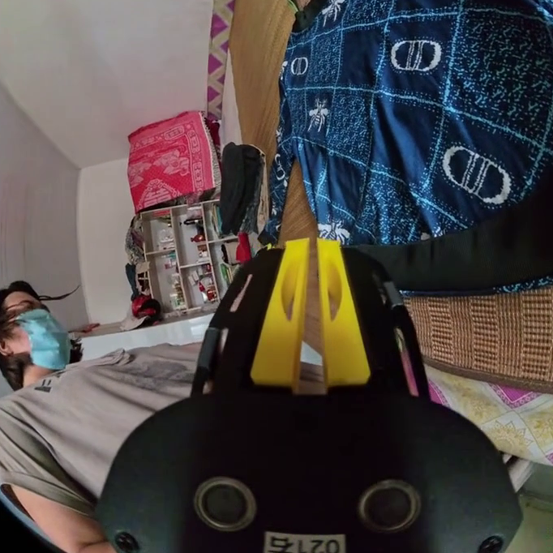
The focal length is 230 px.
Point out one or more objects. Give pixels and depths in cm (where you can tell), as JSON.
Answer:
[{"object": "blue long sleeve", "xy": [426, 89], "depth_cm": 13.9}, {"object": "black hem band", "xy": [538, 228]}, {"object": "grey shirt", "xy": [76, 413]}, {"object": "red cloth", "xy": [170, 158], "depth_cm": 194.4}]

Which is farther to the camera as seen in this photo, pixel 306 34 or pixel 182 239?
pixel 182 239

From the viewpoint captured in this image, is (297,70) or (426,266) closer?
(426,266)

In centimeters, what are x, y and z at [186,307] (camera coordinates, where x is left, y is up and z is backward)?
(96.5, -34.4, -239.2)

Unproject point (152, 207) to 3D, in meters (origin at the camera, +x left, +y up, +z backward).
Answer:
(1.302, 0.662, -2.158)

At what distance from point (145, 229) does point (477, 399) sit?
8.915ft

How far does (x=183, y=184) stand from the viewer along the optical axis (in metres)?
2.01

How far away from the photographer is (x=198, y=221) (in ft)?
7.81

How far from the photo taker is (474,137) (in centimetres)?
12.1

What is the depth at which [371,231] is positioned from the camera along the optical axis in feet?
0.95

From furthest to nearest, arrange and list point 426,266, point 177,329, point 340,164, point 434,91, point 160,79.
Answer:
point 177,329
point 160,79
point 340,164
point 426,266
point 434,91

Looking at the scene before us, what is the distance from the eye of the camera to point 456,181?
155 mm

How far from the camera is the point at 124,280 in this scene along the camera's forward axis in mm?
2413

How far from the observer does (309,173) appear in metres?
0.40

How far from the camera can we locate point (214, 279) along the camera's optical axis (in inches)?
95.83

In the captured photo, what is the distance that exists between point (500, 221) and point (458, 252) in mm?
51

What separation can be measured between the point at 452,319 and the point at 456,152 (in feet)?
0.57

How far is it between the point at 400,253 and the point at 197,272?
2436 millimetres
